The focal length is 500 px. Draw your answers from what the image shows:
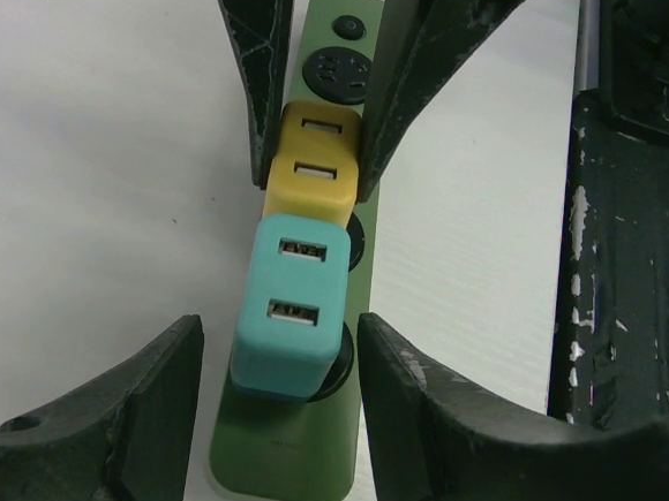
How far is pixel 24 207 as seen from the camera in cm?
19.9

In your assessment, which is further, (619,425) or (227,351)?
(619,425)

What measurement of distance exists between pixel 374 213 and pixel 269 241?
8.1cm

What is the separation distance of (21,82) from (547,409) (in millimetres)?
281

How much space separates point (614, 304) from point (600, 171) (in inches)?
3.22

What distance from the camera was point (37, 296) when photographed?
182 mm

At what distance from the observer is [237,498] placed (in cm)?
16.5

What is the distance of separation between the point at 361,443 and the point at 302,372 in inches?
2.96

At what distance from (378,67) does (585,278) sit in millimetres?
160

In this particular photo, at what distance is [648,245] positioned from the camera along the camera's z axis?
0.862 ft

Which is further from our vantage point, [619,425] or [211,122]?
[211,122]

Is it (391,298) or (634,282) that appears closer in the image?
(391,298)

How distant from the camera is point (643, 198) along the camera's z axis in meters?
0.279

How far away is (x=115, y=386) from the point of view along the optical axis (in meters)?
0.088

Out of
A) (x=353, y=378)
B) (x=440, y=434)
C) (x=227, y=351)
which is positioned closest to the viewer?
(x=440, y=434)

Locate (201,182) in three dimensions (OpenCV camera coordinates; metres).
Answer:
(-0.061, -0.031, 0.225)

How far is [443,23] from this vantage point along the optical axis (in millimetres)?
104

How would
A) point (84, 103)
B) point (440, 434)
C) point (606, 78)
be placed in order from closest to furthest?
point (440, 434)
point (84, 103)
point (606, 78)

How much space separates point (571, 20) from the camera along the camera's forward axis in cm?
35.2

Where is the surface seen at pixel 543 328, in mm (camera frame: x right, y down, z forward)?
(91, 35, 227)

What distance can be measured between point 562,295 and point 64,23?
0.288 m

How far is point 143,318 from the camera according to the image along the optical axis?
0.188 metres

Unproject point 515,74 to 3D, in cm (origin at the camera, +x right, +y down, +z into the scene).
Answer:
(10.7, -10.5, 31.0)
